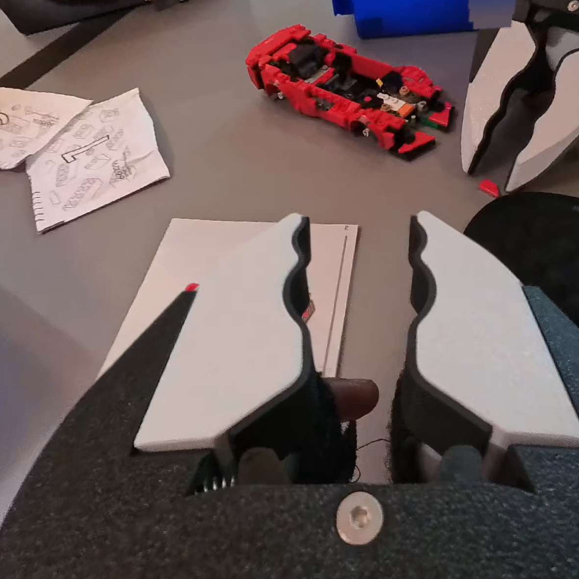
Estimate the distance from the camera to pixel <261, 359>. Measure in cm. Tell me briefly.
Somewhere near 8.0 centimeters.
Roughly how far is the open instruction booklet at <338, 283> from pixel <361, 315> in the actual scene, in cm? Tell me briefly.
About 2.4 centimeters.
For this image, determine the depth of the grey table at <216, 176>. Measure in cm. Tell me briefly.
Somewhere near 29.6 centimeters.
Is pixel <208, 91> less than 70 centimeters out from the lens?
Yes
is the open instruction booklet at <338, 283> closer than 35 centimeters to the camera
Yes
